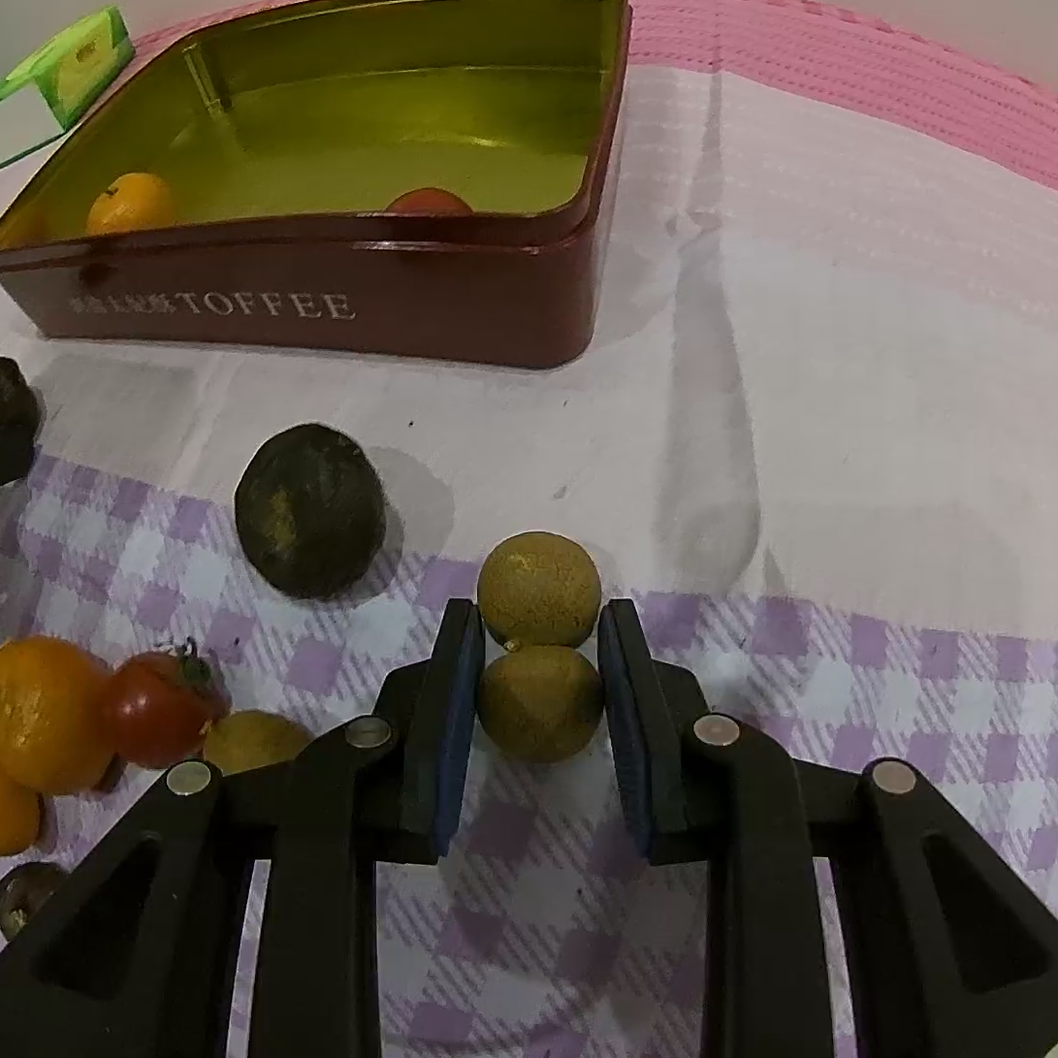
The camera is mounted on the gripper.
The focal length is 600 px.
Q1. I'd like the distance from the camera to the dark fruit @ (311, 496).
A1. roughly 12 cm

Q2. For this image, determine the depth of the tomato @ (161, 702).
A2. roughly 10 cm

